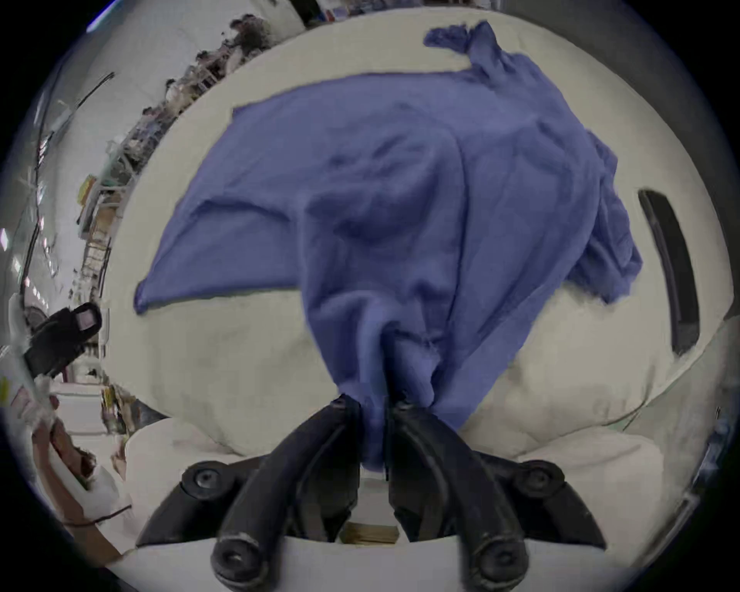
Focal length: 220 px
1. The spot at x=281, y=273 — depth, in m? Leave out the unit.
0.120
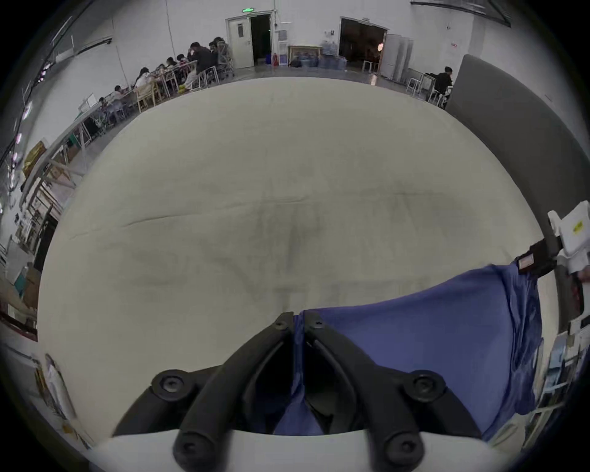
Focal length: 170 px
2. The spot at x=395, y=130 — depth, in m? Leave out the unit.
0.343
